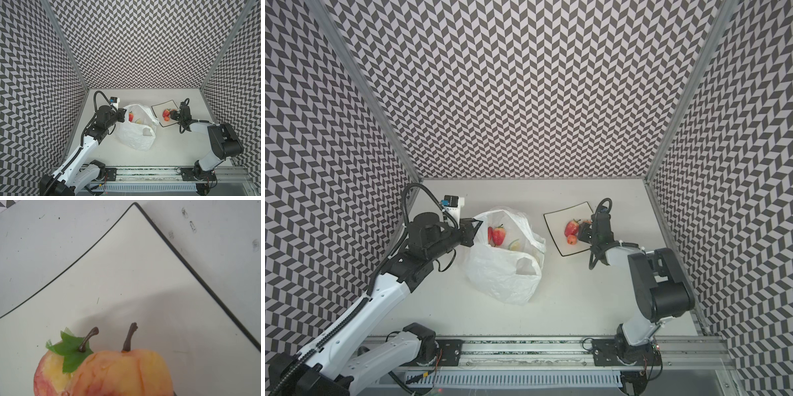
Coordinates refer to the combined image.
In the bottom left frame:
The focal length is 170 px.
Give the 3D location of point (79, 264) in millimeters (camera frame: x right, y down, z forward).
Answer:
(-59, -36, 191)

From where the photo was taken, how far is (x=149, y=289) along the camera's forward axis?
6.05 inches

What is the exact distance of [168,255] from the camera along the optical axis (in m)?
0.160

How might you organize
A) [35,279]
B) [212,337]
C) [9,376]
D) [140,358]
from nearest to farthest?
[140,358]
[212,337]
[9,376]
[35,279]

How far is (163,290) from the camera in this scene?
0.493 feet

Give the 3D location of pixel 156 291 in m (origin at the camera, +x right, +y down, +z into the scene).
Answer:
(0.022, -0.005, 0.151)

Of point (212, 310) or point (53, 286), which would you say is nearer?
point (212, 310)

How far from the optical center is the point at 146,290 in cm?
15.4

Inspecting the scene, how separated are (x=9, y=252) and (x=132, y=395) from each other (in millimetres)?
287

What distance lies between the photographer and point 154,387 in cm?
7.1

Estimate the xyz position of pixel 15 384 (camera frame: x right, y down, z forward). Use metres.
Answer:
(-0.123, 0.087, 0.163)

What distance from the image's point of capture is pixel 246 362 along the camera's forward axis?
0.121 meters

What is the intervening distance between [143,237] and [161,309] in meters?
0.072

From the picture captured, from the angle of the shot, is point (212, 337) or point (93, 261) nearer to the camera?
point (212, 337)

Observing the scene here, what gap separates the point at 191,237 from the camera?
16.4 cm

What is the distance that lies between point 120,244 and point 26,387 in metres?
0.170

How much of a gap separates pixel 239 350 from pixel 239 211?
0.113 metres

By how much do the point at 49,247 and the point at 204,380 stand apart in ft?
0.740

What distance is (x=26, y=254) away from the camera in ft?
0.768

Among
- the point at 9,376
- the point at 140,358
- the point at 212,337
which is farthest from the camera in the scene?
the point at 9,376

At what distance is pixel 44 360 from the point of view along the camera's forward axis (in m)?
0.108

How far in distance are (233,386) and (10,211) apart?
1.263 ft

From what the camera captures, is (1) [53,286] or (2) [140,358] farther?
(1) [53,286]
